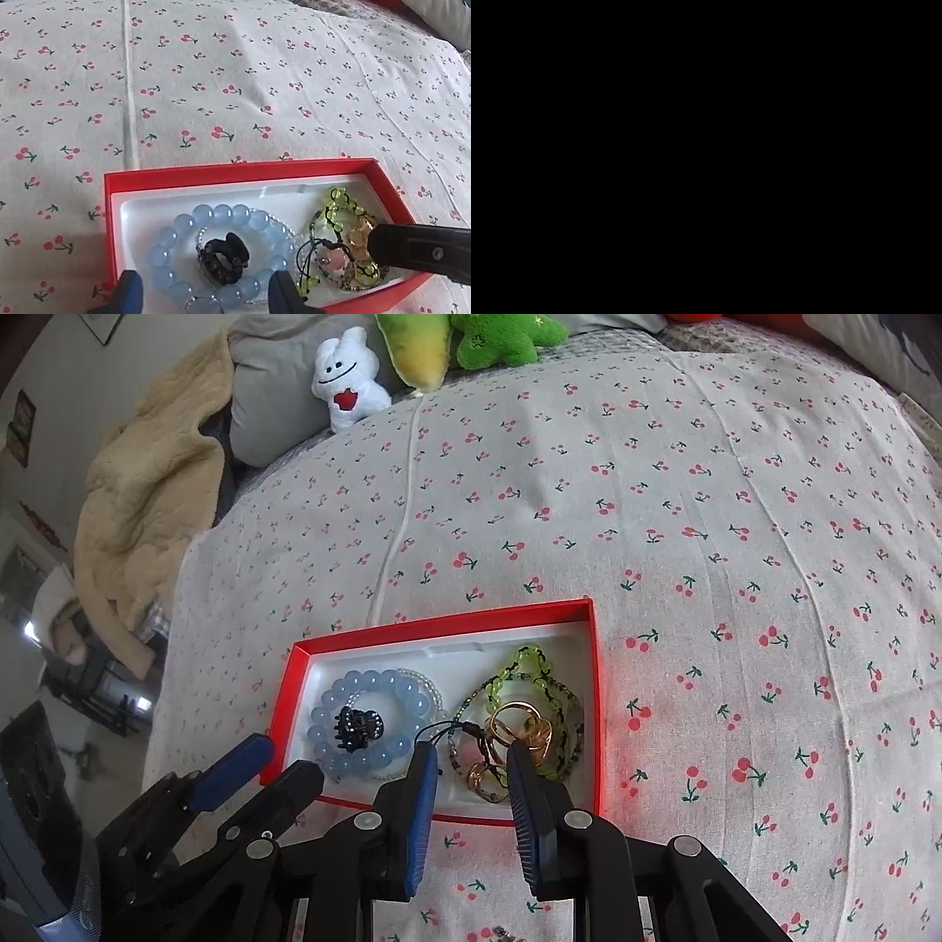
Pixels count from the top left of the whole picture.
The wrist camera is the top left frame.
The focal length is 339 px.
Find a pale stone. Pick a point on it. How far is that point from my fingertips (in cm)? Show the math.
Where the fingertips would meet: at (202, 284), depth: about 13.1 cm
Pale stone: at (204, 310), depth: about 14.5 cm
Forward = object depth - fingertip depth = 14.5 - 13.1 = 1.4 cm
Right of the fingertips: about 0.1 cm
Down from the fingertips: about 1.6 cm
Total distance = sqrt(forward^2 + right^2 + down^2) = sqrt(1.4^2 + 0.1^2 + 1.6^2) = 2.1 cm
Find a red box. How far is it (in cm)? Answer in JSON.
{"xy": [117, 202], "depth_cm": 17.3}
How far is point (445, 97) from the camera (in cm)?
40.2
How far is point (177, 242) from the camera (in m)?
0.16
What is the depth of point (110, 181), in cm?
17.0
